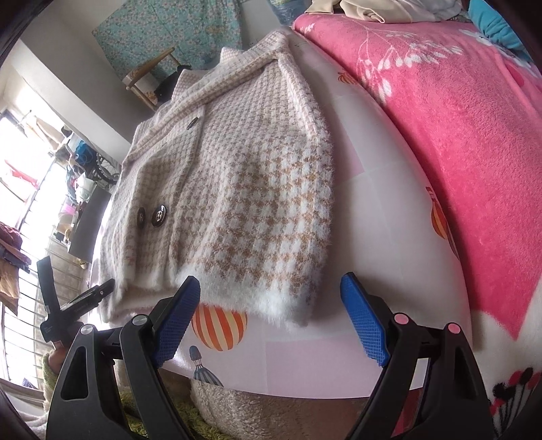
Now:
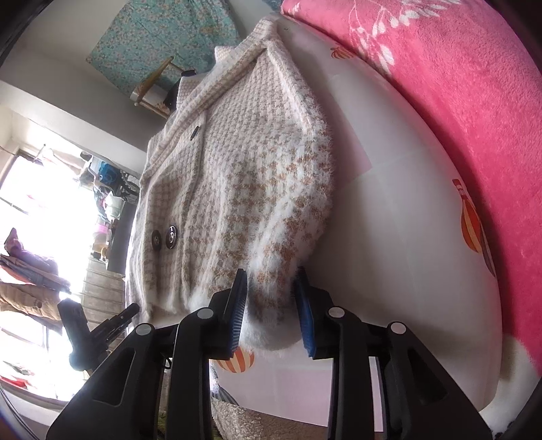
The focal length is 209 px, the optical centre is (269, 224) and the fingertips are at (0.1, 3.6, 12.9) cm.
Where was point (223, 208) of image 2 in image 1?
[225, 191]
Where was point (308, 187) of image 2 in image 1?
[313, 182]
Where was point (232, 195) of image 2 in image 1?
[236, 180]
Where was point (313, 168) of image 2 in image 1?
[317, 167]
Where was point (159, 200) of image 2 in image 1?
[148, 179]
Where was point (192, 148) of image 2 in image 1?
[189, 136]
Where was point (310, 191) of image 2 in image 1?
[316, 185]
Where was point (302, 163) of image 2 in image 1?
[308, 162]
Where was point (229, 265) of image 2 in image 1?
[229, 240]
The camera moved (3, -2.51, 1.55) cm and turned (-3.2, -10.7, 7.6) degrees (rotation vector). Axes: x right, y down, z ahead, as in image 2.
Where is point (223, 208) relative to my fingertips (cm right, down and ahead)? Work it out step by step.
Match in image 1: (225, 191)
Lens distortion: small
Corrected for the turn = (225, 191) rotated by (3.2, 10.7, -7.6) degrees = (260, 183)
Disparity in x = 260 - 223 = 37 px
Pixels from centre = 260 - 269 = -9 px
Depth = (focal length * move right - pixels from centre * move ahead) / disparity = (209 * 3 - (-9) * 1.55) / 37 = (627 - (-13.95)) / 37 = 640.95 / 37 = 17.3 cm
Right of the camera = (x - centre x) * depth / focal length = (223 - 269) * 17.3 / 209 = -3.8 cm
Down from the camera = (y - centre y) * depth / focal length = (208 - 224) * 17.3 / 209 = -1.3 cm
Offset = (right, down, depth) - fingertips = (-3.8, -1.3, 17.3) - (0.1, 3.6, 12.9) = (-3.9, -4.9, 4.4) cm
Between the fingers? no
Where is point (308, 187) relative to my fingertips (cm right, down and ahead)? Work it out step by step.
Match in image 1: (313, 182)
Lens distortion: small
Corrected for the turn = (313, 182) rotated by (3.2, 10.7, -7.6) degrees = (349, 158)
Disparity in x = 349 - 308 = 41 px
Pixels from centre = 349 - 269 = 80 px
Depth = (focal length * move right - pixels from centre * move ahead) / disparity = (209 * 3 - 80 * 1.55) / 41 = (627 - 124) / 41 = 503 / 41 = 12.3 cm
Right of the camera = (x - centre x) * depth / focal length = (308 - 269) * 12.3 / 209 = 2.3 cm
Down from the camera = (y - centre y) * depth / focal length = (187 - 224) * 12.3 / 209 = -2.2 cm
Offset = (right, down, depth) - fingertips = (2.3, -2.2, 12.3) - (0.1, 3.6, 12.9) = (2.2, -5.8, -0.6) cm
Between the fingers? no
